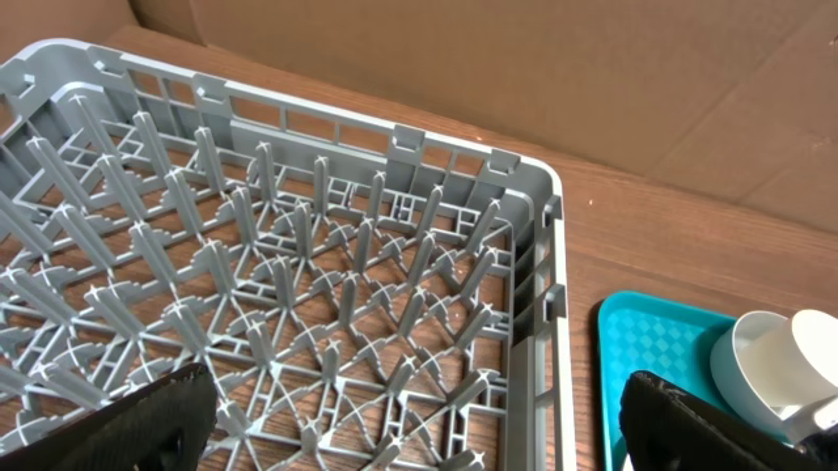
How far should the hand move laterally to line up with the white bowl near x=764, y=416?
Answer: 12.2 inches right.
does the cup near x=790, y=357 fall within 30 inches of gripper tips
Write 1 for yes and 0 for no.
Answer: 1
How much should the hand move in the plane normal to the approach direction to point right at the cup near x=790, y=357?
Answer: 12.7 inches right, 7.3 inches down.
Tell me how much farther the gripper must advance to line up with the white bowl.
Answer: About 7.8 inches.
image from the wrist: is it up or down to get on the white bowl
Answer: Down.
